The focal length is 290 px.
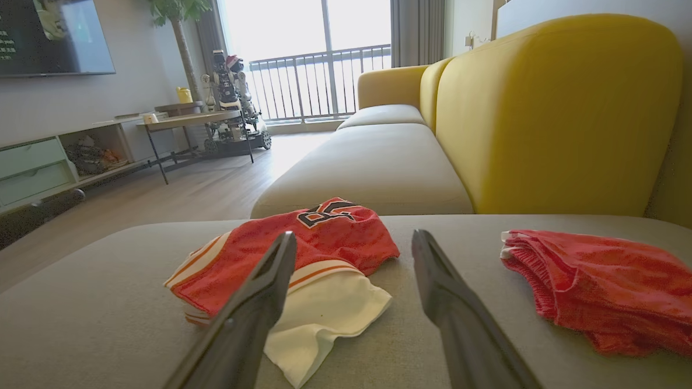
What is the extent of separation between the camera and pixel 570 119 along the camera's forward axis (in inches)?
20.49

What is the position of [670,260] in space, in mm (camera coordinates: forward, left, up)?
(247, -302, -60)

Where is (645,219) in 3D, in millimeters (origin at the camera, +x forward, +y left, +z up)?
(449, -495, -40)

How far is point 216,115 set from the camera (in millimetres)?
2559

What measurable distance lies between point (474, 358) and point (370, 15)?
4242 millimetres

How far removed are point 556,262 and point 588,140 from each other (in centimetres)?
41.6

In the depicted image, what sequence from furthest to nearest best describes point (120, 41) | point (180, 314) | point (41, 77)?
point (120, 41)
point (41, 77)
point (180, 314)

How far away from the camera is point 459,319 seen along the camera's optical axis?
69 millimetres

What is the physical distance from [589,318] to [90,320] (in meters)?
0.499

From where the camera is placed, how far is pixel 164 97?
3157mm

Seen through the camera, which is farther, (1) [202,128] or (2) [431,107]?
(1) [202,128]

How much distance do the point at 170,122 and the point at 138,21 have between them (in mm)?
1457

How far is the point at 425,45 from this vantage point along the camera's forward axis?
3503 millimetres

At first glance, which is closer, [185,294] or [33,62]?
[185,294]

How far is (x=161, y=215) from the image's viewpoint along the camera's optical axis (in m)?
1.680

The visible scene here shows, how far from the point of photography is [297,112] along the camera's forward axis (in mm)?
4264

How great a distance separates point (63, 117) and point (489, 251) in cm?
304.7

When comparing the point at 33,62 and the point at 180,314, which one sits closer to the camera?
the point at 180,314

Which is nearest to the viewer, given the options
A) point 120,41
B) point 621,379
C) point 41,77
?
point 621,379

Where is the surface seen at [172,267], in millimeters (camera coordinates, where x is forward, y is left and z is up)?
(399, 245, -104)

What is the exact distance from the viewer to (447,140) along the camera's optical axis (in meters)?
1.137

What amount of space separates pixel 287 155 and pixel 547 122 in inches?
98.55

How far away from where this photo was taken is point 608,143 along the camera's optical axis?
513mm
